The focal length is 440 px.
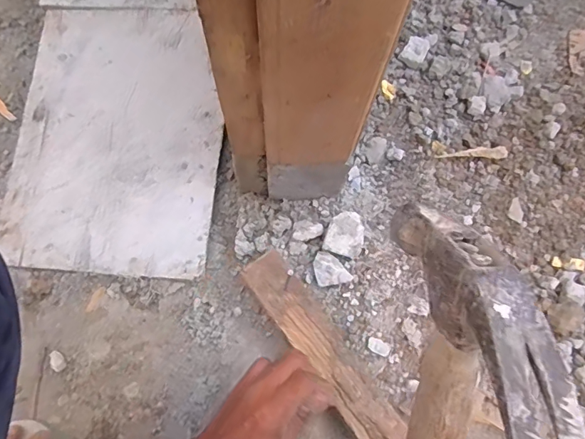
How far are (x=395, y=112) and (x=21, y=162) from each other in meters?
0.544

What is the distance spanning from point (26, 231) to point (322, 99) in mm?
484

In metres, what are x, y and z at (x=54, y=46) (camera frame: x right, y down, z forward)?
(-0.364, -0.264, 0.682)

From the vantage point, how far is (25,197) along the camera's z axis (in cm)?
62.8

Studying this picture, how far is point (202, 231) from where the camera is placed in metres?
0.596

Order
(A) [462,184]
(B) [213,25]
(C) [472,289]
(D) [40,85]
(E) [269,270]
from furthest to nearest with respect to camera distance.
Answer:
(D) [40,85] → (A) [462,184] → (E) [269,270] → (B) [213,25] → (C) [472,289]

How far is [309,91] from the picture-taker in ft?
1.147

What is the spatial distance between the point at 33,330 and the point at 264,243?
336 millimetres

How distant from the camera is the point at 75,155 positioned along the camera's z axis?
639 millimetres

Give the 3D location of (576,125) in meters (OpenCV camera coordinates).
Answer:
(0.409, -0.136, 0.632)

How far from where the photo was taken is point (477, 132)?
62.0cm

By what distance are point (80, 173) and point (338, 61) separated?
0.465 m

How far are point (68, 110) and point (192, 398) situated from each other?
44.7 centimetres

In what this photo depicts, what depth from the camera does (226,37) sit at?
0.301 metres

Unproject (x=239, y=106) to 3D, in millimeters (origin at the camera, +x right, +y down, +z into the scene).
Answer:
(-46, -99, 387)

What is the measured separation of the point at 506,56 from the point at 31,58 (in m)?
0.740

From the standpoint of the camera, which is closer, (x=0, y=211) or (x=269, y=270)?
(x=269, y=270)

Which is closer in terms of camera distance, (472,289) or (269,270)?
(472,289)

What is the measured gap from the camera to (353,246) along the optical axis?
565mm

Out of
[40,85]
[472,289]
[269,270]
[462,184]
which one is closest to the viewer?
[472,289]

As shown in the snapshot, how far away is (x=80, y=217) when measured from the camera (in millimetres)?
617

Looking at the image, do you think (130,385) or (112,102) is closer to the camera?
(130,385)

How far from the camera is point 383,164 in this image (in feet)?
2.024
